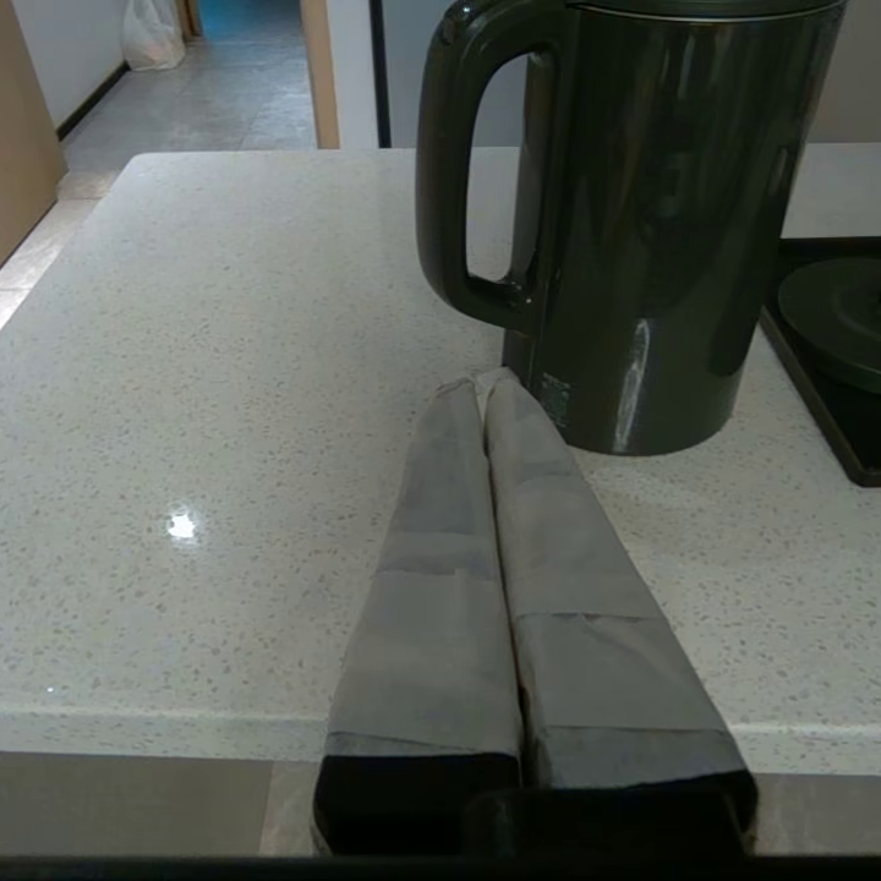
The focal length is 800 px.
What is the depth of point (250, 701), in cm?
34.9
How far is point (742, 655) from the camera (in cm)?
35.5
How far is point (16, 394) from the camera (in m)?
0.526
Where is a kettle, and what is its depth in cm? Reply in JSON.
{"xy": [652, 220], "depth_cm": 36.2}
